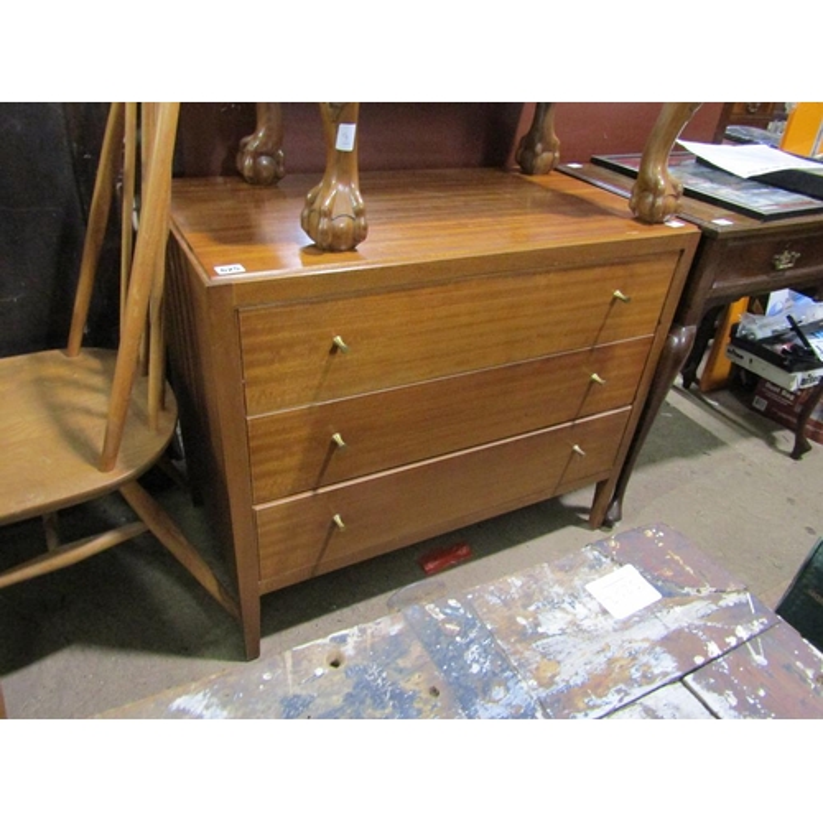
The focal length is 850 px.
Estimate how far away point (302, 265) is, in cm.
126.0
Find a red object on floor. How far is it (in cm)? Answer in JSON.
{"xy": [445, 558], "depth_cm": 188.4}
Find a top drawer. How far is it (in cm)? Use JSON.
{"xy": [443, 328], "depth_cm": 141.1}
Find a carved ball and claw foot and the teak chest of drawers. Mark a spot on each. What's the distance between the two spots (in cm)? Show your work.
Carved ball and claw foot: at (338, 186), depth ≈ 128.3 cm
Teak chest of drawers: at (405, 358), depth ≈ 140.6 cm
Gap across the image ≈ 27.0 cm
Depth gap = 140.6 − 128.3 = 12.3 cm
Total distance = √(gap across the image² + depth gap²) = √(27.0² + 12.3²) = 29.7 cm
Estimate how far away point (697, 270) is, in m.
1.66
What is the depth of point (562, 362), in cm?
160.1
